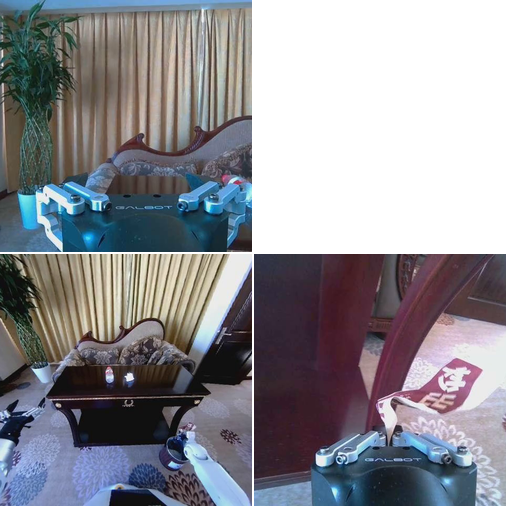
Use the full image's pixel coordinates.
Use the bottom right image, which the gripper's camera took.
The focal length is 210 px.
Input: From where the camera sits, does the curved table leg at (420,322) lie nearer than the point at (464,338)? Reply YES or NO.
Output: YES
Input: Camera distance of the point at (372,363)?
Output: 107.6 centimetres
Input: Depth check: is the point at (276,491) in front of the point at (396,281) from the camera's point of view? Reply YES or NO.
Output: YES
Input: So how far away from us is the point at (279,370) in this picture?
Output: 79.0 centimetres
